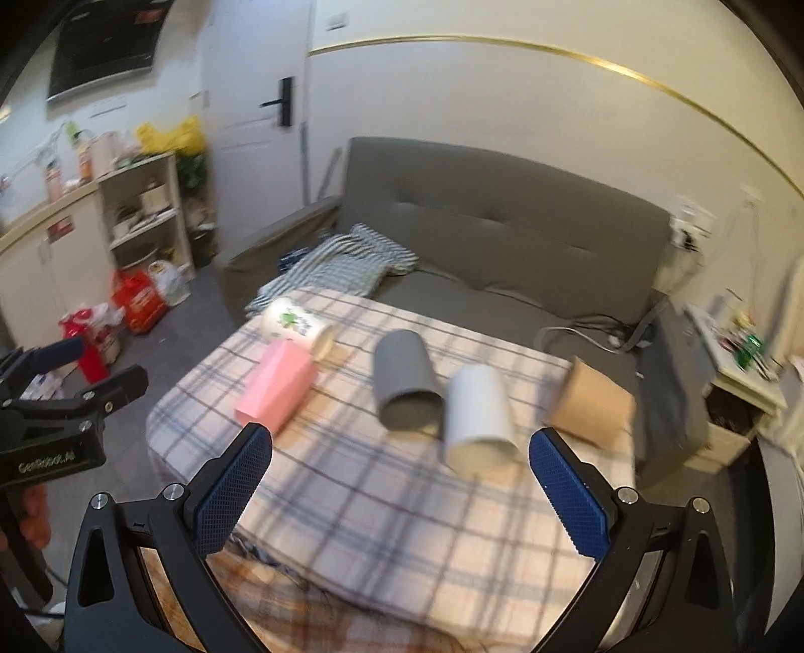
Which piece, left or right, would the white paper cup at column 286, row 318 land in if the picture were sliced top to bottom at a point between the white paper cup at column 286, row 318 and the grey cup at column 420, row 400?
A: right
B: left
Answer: B
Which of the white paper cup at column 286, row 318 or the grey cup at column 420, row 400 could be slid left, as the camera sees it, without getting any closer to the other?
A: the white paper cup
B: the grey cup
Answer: A
